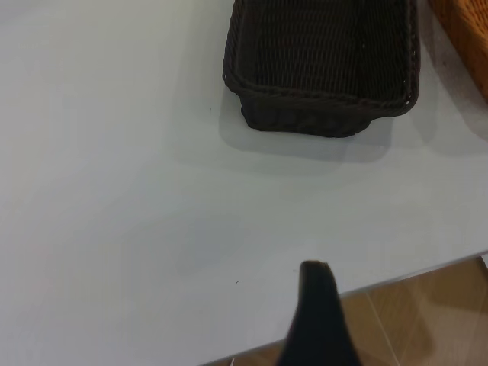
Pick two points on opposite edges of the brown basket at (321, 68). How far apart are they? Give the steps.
Physical size: about 19.9 cm
Opposite edges: (223, 68), (418, 68)
Size in pixels = 418 - 223 = 195 px
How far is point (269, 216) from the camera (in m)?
0.51
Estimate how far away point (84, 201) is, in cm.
52.1
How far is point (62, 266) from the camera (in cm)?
48.6
